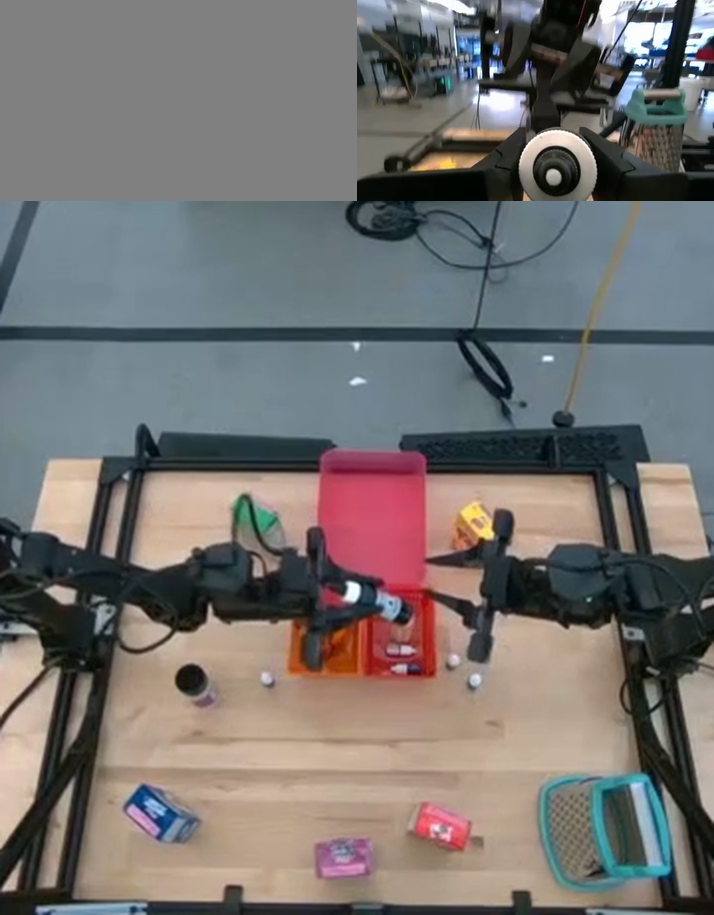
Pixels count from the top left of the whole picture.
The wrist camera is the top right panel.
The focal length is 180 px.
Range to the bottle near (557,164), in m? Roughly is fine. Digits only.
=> 0.06
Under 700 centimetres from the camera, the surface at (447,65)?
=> Yes.
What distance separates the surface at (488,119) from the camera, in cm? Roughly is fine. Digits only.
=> 305
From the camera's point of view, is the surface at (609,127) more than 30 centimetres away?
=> Yes.
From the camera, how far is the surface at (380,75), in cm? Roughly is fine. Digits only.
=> 378
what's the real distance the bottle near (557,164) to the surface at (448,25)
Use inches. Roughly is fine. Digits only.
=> 208
